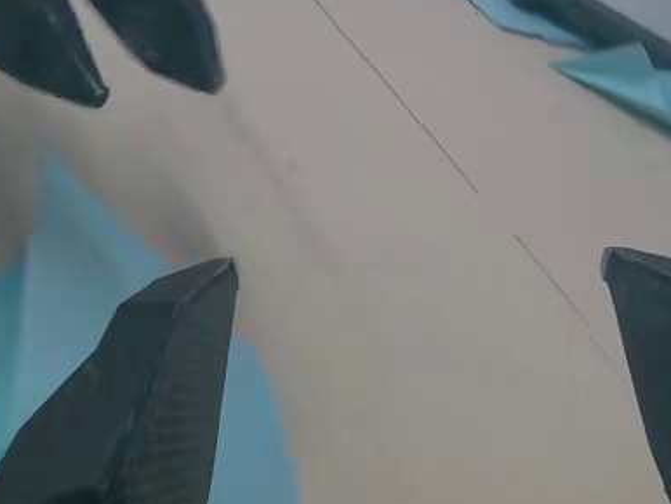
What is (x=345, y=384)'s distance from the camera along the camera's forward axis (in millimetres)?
205

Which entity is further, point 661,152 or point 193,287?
point 661,152

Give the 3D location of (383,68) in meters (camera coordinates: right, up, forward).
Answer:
(0.028, 0.107, 0.391)

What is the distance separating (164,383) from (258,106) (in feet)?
0.838

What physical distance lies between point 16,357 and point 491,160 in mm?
240

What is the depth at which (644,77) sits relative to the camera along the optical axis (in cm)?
48.5

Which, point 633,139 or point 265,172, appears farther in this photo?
point 633,139

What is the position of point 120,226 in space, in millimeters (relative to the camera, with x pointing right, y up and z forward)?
(-69, 8, 223)

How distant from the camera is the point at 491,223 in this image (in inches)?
11.64

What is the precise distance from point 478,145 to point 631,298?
27.1 cm

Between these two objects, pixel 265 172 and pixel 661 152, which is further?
pixel 661 152

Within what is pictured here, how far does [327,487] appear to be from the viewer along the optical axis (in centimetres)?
17.8

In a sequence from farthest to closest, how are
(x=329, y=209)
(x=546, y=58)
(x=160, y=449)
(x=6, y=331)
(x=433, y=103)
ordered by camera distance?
(x=546, y=58) > (x=433, y=103) > (x=329, y=209) > (x=6, y=331) > (x=160, y=449)

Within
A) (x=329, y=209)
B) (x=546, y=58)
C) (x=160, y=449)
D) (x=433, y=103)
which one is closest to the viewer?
(x=160, y=449)

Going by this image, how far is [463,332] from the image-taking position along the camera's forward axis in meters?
0.237

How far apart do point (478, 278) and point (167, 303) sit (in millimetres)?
200

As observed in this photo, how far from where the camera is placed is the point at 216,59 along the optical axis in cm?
19.3

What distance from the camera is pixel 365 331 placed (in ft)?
0.738

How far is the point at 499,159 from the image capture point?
0.347 metres

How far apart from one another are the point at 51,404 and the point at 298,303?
16.1 centimetres

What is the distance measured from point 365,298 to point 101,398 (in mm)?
175

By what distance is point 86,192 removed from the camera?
0.755 feet

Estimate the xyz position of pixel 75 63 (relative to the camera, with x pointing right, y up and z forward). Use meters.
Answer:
(-0.055, 0.040, 0.143)
